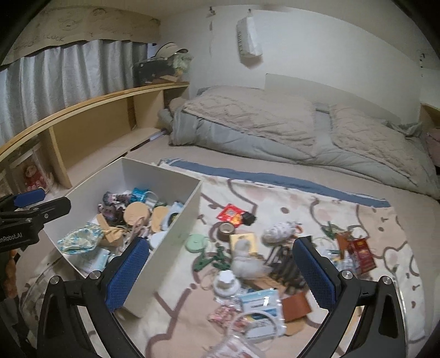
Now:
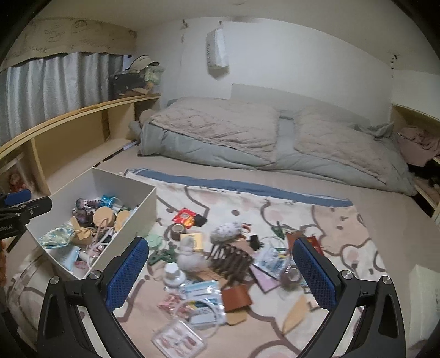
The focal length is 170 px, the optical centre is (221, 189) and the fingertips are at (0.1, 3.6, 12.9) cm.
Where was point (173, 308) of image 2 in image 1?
[228, 321]
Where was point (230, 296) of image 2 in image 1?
[290, 305]
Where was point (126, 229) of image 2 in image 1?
[174, 230]
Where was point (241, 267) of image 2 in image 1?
[297, 272]
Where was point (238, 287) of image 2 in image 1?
[297, 295]
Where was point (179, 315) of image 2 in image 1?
[234, 329]
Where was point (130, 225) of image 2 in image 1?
[177, 225]
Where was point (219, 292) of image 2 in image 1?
[279, 301]
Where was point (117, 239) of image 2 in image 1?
[164, 243]
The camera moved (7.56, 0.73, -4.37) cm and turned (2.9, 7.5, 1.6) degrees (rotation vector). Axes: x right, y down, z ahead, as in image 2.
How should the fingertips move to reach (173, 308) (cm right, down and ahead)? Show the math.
In image 1: (228, 321)
Lens distortion: too large to triangulate
Estimated depth: about 24.5 cm
Right of the camera: about -8.6 cm
Down from the camera: about 21.5 cm
From the fingertips = (right, down, depth) - fingertips = (-8.6, 21.5, 24.5) - (0.1, 3.6, 12.9) = (-8.7, 17.9, 11.6) cm
Would closing now pinch that exact spot? no
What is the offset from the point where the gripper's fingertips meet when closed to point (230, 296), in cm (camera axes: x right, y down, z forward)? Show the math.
In image 1: (290, 305)
Lens distortion: too large to triangulate
Estimated depth: about 26.6 cm
Right of the camera: about 1.7 cm
Down from the camera: about 19.4 cm
From the fingertips = (right, down, depth) - fingertips = (1.7, 19.4, 26.6) - (0.1, 3.6, 12.9) = (1.6, 15.8, 13.7) cm
Would closing now pinch that exact spot? no
